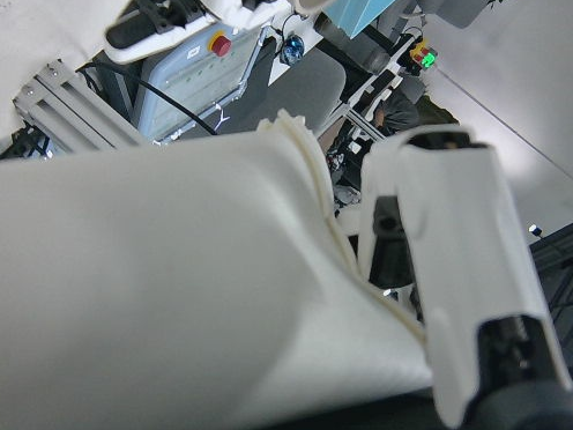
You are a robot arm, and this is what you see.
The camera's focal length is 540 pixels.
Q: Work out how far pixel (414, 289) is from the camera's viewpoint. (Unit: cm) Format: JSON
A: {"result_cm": 19.0}
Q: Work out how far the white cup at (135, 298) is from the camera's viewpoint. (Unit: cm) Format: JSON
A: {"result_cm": 11.2}
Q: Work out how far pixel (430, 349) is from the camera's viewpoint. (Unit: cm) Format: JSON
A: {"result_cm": 11.4}
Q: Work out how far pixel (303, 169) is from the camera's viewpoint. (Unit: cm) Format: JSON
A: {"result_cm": 15.4}
